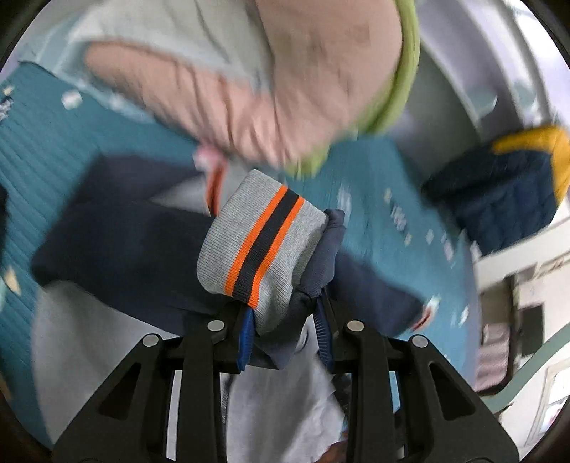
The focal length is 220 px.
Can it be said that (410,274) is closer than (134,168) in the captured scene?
No

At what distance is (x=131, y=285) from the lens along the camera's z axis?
0.191 metres

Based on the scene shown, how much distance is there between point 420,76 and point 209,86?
2.510ft

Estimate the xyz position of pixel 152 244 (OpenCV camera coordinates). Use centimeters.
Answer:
(-15.3, 1.8, 21.9)

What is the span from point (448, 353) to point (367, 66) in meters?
0.902

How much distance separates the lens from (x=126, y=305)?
182 millimetres

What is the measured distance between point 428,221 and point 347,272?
0.570 metres

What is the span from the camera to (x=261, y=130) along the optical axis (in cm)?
28.0

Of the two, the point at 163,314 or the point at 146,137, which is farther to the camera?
the point at 146,137

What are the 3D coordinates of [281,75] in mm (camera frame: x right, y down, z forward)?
(-6, -203, 237)

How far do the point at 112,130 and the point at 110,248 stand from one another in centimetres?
19.4

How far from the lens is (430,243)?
2.183 feet

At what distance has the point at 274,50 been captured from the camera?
217 millimetres

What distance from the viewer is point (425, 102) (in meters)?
0.621

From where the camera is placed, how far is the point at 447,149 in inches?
29.23

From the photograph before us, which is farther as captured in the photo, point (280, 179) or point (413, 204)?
point (413, 204)

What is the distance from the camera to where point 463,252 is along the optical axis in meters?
0.927
